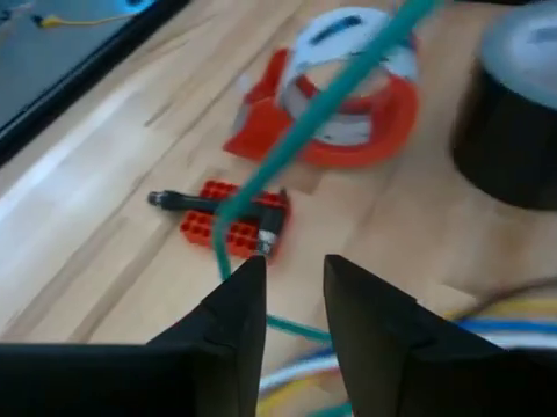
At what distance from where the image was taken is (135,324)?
8.68 inches

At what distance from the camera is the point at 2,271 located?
0.837ft

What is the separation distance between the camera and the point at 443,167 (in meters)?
0.263

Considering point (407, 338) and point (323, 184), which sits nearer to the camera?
point (407, 338)

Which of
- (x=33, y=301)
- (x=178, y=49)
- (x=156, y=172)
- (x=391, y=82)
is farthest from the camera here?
(x=178, y=49)

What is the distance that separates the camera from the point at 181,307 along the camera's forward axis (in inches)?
8.81

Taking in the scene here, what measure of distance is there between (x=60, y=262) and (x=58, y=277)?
1.2cm

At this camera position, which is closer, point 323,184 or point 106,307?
point 106,307

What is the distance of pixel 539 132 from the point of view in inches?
7.73

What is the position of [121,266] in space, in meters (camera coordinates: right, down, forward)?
(-0.106, 0.040, 0.246)

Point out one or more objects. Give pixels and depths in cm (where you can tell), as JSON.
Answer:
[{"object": "small red block", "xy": [240, 238], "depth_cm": 23.1}, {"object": "green wire", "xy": [331, 99]}]

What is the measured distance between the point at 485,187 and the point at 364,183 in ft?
0.241

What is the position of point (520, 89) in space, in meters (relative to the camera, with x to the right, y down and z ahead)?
(0.119, -0.059, 0.192)

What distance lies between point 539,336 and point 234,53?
0.336 metres

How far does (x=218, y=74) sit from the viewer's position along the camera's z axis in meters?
0.361

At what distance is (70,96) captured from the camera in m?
0.362

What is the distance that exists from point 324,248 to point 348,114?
0.103m

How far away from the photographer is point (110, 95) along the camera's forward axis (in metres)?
0.364
